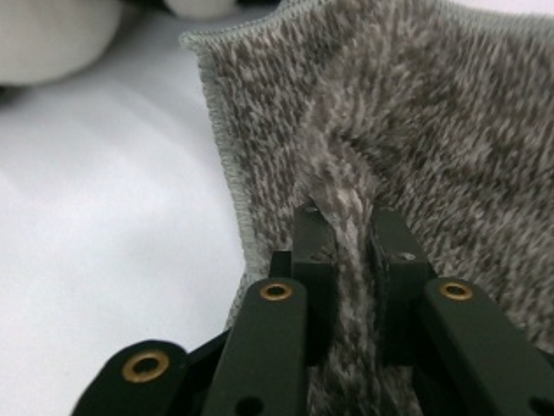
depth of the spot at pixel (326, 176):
97 mm
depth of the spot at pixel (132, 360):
58 mm
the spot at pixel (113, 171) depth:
178 mm
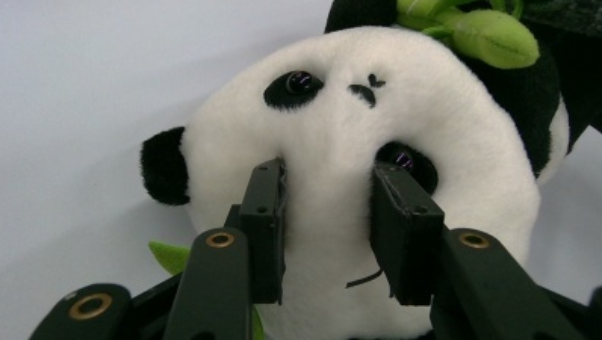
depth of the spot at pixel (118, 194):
153 mm
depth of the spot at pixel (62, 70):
179 mm
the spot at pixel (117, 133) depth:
170 mm
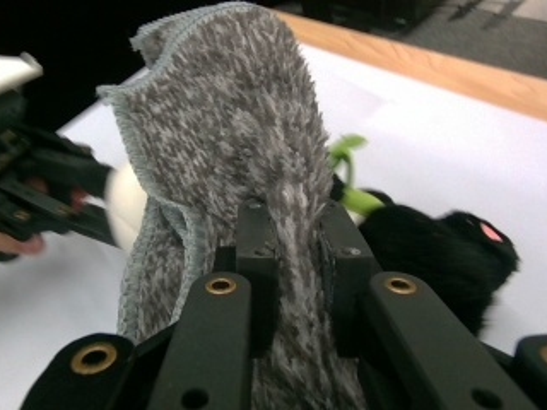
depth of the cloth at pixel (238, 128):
114 mm
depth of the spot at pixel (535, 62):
1230 mm
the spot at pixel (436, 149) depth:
317 mm
